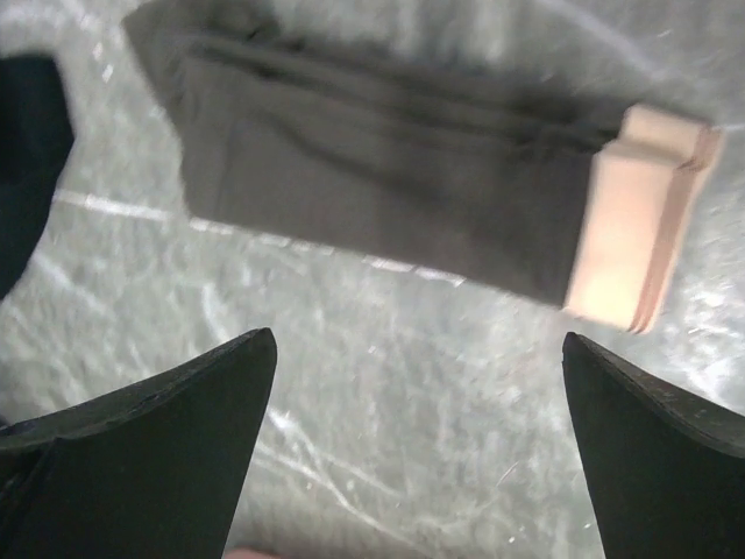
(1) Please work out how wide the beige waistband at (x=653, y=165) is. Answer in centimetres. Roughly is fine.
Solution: 4 centimetres, roughly.
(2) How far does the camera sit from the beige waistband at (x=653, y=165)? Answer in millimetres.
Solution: Depth: 176 millimetres.
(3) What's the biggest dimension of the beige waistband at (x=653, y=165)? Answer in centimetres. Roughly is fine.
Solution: It's about 8 centimetres long.
